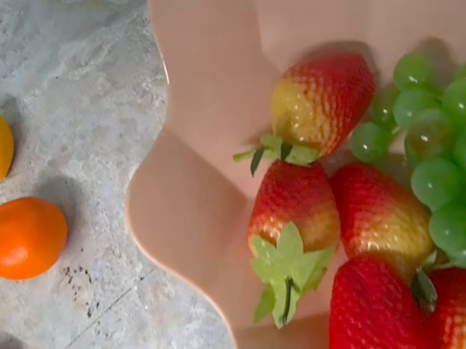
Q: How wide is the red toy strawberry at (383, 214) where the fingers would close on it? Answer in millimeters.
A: The span of the red toy strawberry at (383, 214) from edge to edge is 48 mm.
